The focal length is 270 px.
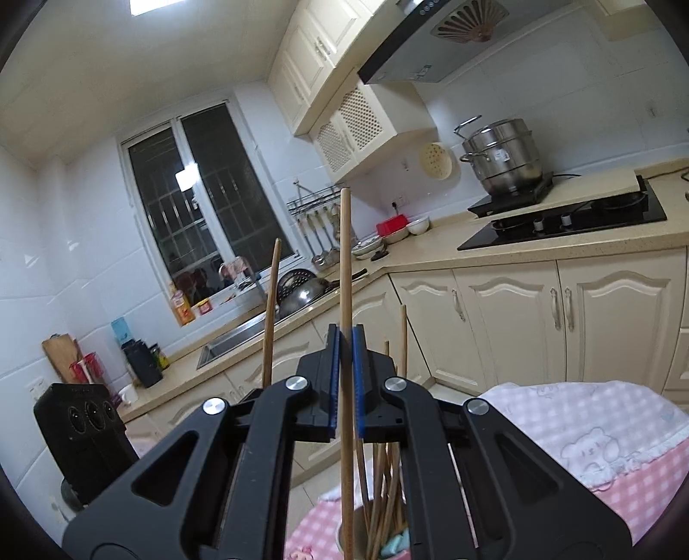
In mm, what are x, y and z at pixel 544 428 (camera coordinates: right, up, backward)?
(265, -219, -230)

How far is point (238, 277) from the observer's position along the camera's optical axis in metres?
1.39

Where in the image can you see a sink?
(232,340)

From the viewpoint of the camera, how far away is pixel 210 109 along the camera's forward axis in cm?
152.3

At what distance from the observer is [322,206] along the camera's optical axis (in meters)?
1.76

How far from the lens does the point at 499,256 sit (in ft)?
2.29

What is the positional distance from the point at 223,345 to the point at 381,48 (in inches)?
58.18

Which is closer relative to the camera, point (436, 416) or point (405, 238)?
point (436, 416)

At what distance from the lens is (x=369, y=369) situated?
0.09m

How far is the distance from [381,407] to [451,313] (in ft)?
3.39

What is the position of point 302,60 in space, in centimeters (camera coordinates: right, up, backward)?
(-25.0, 116.4, -116.8)

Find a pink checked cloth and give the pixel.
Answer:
(594, 435)

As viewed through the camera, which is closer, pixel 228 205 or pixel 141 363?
pixel 141 363

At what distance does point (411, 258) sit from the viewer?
1.16m

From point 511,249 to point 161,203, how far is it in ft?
6.11

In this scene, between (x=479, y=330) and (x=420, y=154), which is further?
(x=420, y=154)

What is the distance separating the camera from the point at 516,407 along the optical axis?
0.29m

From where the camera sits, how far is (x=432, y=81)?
104.6cm

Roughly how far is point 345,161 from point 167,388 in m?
1.56
